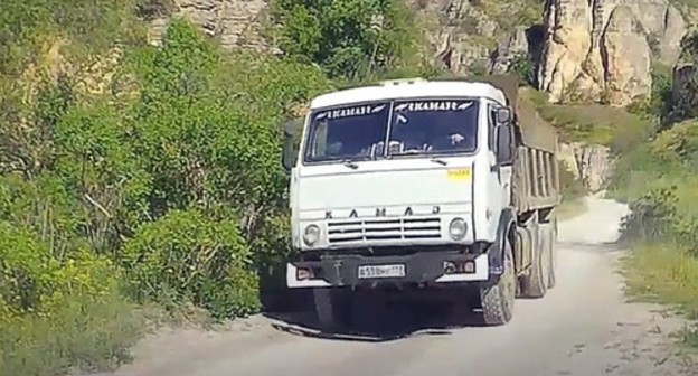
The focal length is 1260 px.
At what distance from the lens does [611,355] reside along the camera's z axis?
40.8 ft

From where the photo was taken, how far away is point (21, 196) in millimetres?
14703

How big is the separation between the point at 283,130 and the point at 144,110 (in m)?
1.72

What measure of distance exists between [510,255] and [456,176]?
5.80 feet

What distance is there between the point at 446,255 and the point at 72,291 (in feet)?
13.0

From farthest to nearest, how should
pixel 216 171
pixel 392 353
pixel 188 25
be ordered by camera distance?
pixel 188 25
pixel 216 171
pixel 392 353

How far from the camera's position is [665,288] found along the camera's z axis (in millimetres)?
17672

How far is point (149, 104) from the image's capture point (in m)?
15.6

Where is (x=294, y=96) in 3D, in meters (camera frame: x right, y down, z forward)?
(-0.74, -1.24, 17.17)

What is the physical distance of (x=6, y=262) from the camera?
12945 mm

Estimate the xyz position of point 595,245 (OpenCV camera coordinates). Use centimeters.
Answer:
(564, 132, 2881)

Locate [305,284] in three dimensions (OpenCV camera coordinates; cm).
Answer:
(-47, 106, 1380)

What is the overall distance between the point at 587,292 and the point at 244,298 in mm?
5560

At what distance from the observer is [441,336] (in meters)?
14.1

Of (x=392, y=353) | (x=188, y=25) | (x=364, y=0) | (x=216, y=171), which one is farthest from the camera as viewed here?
(x=364, y=0)

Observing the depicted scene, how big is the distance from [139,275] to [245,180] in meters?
1.90

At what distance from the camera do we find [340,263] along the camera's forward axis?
1352cm

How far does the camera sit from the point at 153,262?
14703mm

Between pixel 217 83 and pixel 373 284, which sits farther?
pixel 217 83

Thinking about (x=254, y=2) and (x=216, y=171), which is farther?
(x=254, y=2)

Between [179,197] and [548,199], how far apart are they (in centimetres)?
711

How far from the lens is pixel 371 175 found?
13.5m
